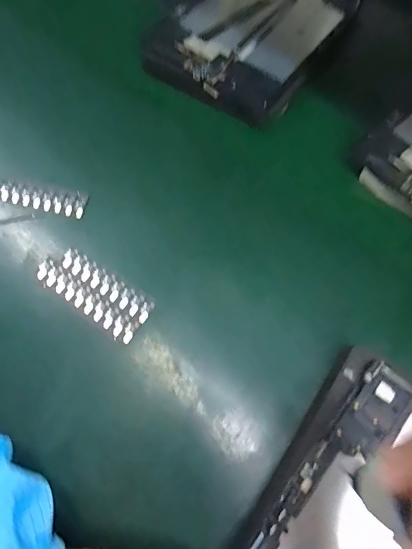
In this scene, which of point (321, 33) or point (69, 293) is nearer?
point (69, 293)

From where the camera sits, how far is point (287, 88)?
1.267 ft

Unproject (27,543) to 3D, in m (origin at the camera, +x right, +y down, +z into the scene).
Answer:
(-0.095, 0.142, 0.205)

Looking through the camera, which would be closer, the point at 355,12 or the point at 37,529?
the point at 37,529

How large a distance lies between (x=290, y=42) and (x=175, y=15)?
0.122 m

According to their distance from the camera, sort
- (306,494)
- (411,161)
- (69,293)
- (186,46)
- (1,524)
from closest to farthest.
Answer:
(1,524)
(306,494)
(69,293)
(411,161)
(186,46)

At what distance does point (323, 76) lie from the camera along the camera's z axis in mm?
460

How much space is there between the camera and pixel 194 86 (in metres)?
0.392

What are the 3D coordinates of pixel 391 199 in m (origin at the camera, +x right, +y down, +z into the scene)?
(0.164, -0.066, 0.361)

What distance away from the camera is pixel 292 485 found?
0.255 metres

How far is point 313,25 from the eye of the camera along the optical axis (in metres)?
0.413

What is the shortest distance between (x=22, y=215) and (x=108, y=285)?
107 mm

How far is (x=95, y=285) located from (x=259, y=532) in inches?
8.17

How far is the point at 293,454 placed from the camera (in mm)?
271

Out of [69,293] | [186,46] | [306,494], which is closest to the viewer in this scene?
[306,494]

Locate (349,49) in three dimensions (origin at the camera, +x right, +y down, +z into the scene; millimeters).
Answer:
(170, -268, 481)

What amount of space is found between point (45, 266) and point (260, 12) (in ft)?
1.119

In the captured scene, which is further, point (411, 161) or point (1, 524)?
point (411, 161)

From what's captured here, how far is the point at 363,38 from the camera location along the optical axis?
0.488 m

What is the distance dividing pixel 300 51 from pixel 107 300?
1.019ft

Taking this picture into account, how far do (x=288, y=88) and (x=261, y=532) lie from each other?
0.369m

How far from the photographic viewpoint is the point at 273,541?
24.3cm

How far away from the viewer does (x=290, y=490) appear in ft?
0.833
